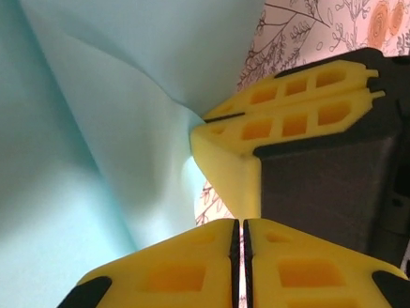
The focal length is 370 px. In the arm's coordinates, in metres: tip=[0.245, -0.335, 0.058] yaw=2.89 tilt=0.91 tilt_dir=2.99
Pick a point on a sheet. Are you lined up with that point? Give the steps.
Sheet: pixel (101, 62)
Where the gripper would land, going straight down: (137, 178)
Error right in the picture ~ -0.007 m
Error up in the picture ~ 0.040 m
Picture right, in the arm's axes = (cos(yaw), sin(yaw)) = (cos(2.89), sin(2.89)) = (-0.969, 0.249)
Picture up, in the arm's axes = (-sin(yaw), cos(yaw)) = (-0.249, -0.969)
Move = error right * picture right + error up * picture up = -0.007 * (-0.969, 0.249) + 0.040 * (-0.249, -0.969) = (-0.003, -0.041) m
Goal = tip + move = (0.245, -0.335) + (-0.003, -0.041) = (0.242, -0.376) m
Length of the move = sqrt((-0.003)**2 + (-0.041)**2) = 0.041 m
Lined up (within 0.02 m)? 0.041 >= 0.02, so no
